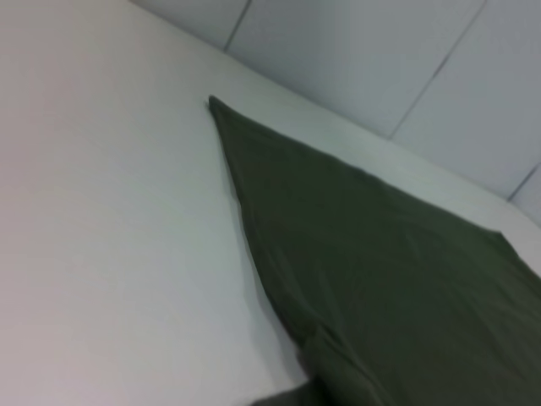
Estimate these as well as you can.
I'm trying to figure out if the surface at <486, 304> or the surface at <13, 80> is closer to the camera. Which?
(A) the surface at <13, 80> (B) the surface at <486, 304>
A
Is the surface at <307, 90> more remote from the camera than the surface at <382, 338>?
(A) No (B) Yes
B
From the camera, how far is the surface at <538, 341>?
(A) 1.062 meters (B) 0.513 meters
B
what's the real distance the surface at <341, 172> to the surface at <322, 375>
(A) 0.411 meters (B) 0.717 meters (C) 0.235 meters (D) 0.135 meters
A
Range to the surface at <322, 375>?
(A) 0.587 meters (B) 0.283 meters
B
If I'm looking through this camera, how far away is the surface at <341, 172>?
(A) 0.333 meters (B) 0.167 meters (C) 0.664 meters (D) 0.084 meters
C
